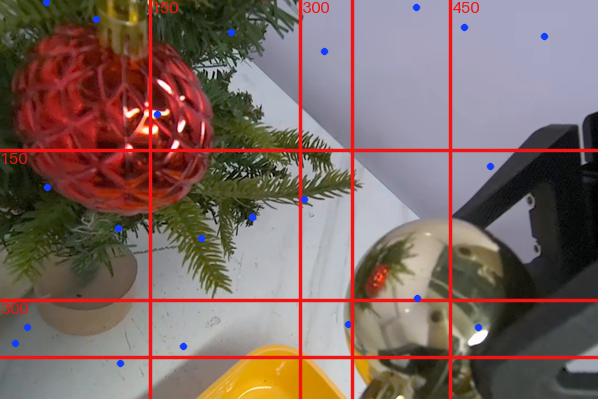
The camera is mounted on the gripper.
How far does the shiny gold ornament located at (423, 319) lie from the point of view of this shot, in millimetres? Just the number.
94
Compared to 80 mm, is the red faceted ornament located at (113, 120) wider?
Nope.
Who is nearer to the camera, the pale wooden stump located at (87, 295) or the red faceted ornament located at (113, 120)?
red faceted ornament
